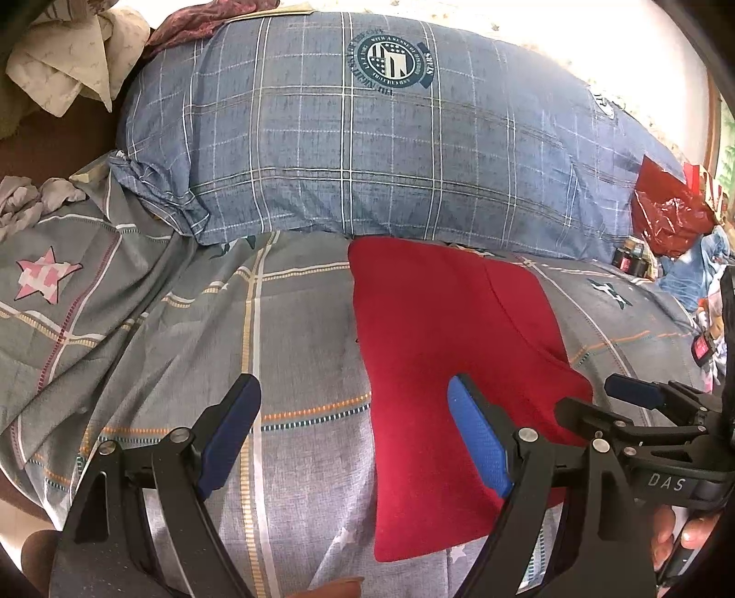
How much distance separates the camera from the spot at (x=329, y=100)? 386 millimetres
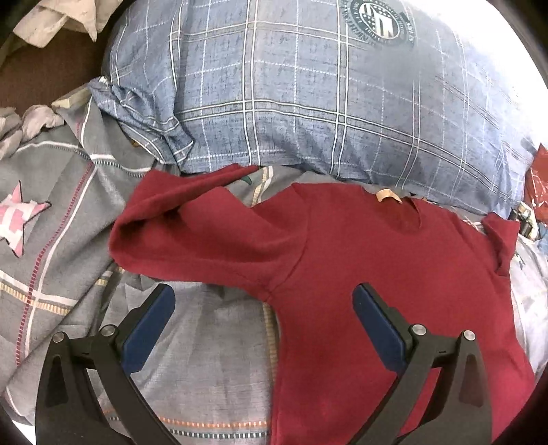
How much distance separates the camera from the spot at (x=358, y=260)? 183 millimetres
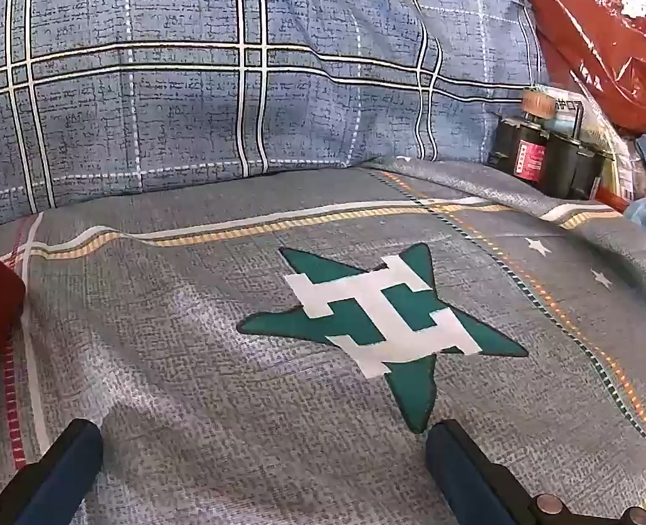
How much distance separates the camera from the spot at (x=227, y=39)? 215 millimetres
